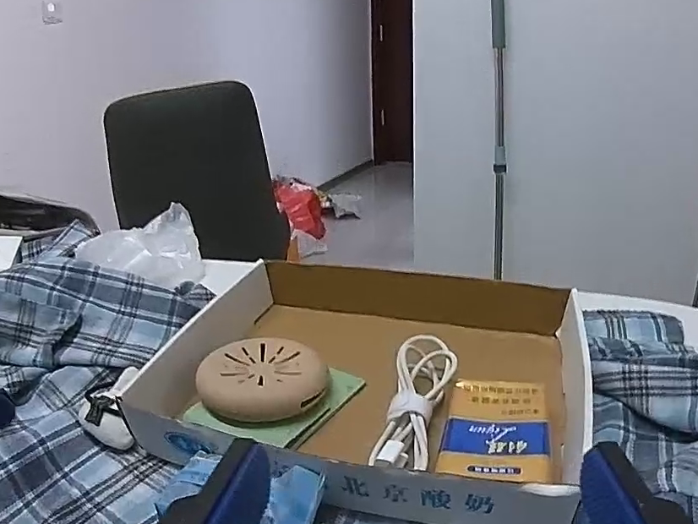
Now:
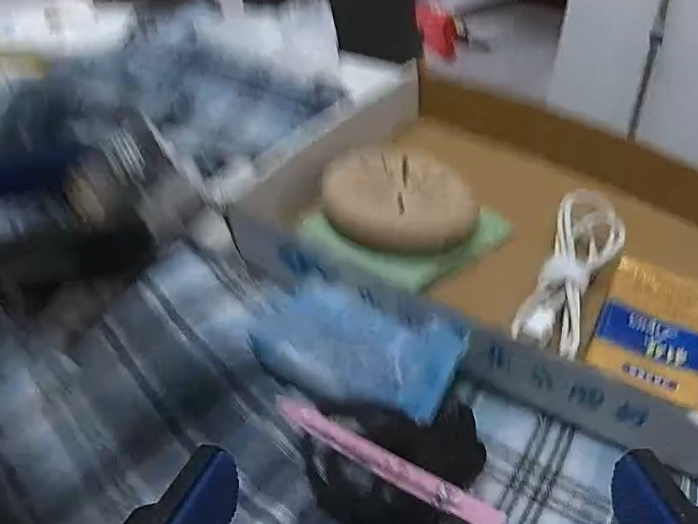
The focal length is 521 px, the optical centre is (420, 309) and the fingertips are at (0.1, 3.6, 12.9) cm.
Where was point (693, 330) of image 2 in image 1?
[531, 421]
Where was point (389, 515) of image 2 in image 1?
out of view
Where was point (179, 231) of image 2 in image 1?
[86, 434]
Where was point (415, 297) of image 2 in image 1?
[284, 452]
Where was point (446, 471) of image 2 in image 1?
out of view
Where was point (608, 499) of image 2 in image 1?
out of view
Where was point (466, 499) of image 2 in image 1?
out of view
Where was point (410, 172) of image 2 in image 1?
[267, 356]
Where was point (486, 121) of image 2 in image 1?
[330, 296]
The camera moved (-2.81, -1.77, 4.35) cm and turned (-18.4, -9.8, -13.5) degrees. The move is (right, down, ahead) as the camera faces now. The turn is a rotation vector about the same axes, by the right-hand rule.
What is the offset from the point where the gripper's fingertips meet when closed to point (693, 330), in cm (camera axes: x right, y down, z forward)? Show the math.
Match in image 1: (531, 421)
Lens distortion: too large to triangulate
Depth ~ 21.4 cm
Right of the camera ~ 12.5 cm
Down from the camera ~ 0.9 cm
From the fingertips = (right, down, depth) - fingertips = (12.5, 0.9, 21.4) - (0.1, 3.6, 12.9) = (12.4, -2.7, 8.5) cm
Between the fingers? no
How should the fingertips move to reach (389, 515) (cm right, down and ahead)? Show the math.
Match in image 1: out of view, so can't triangulate
Depth ~ 15.7 cm
Right of the camera ~ -1.0 cm
Down from the camera ~ 6.6 cm
From the fingertips = (right, down, depth) - fingertips = (-1.0, 6.6, 15.7) - (0.1, 3.6, 12.9) = (-1.1, 3.0, 2.8) cm
Between the fingers? no
